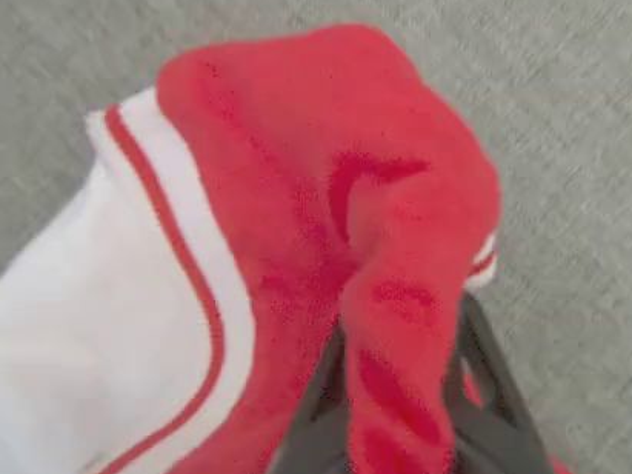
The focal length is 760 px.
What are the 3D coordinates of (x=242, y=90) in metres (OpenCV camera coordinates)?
(-0.012, -0.024, 0.125)

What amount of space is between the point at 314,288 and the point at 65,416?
0.045 m

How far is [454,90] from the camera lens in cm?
14.4

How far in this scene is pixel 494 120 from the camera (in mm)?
144

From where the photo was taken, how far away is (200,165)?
0.427ft

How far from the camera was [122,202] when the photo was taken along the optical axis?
133 mm

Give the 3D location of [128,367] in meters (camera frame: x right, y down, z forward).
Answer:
(-0.030, 0.021, 0.127)

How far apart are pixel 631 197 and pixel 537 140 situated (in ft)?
0.070

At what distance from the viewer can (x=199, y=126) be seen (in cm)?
13.0

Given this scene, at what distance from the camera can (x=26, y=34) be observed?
5.65 inches

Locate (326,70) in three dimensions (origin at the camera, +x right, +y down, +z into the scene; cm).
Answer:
(0.2, -2.7, 12.0)

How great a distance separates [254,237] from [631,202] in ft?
0.240

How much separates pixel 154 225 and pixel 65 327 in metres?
0.022

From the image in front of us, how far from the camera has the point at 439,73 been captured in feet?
0.476

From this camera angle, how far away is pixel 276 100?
0.395 feet

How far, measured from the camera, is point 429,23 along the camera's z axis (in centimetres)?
14.7

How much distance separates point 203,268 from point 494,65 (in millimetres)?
69
